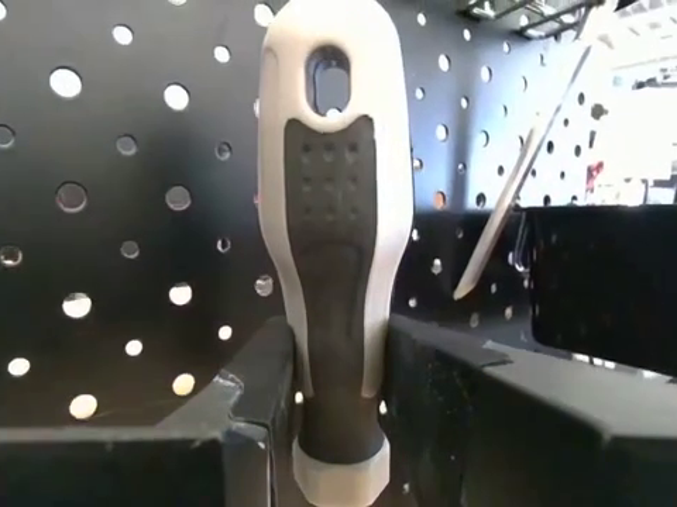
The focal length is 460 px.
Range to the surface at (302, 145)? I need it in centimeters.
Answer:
8.1 centimeters from the camera.
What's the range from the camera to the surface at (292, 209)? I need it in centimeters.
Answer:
It's 8.3 centimeters away.
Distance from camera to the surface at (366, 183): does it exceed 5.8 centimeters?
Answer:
yes
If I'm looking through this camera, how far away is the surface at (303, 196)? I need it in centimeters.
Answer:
Depth: 8.3 centimeters.
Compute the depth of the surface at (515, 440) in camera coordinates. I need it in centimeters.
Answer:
About 5.4 centimeters from the camera.
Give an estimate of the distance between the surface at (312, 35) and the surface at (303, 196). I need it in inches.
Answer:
Looks like 1.1 inches.
